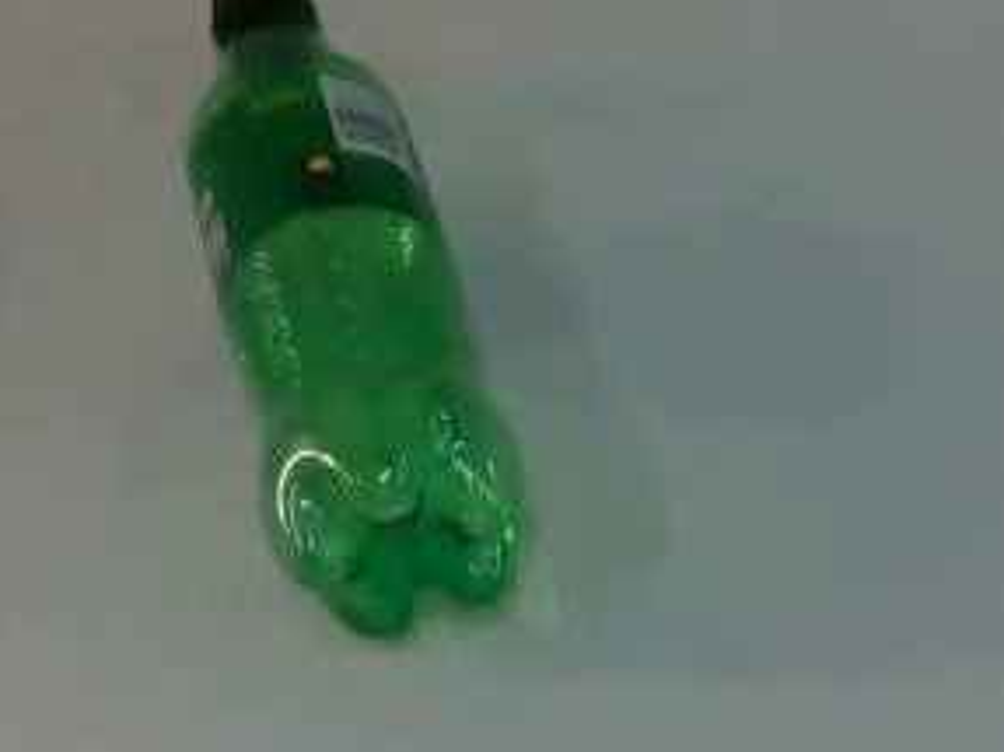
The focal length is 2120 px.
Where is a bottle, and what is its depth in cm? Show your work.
Position in the image: (344, 410)
Edge pixels: (227, 326), (452, 262)
Apparent size = √((452 − 227)² + (326 − 262)²) = 234 px
Physical size ≈ 5.7 cm
Depth = focal length × physical size / apparent size = 2120 × 5.7 / 234 = 51.6 cm
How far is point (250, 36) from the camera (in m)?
0.567
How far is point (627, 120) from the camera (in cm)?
64.6
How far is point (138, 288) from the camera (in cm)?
60.4
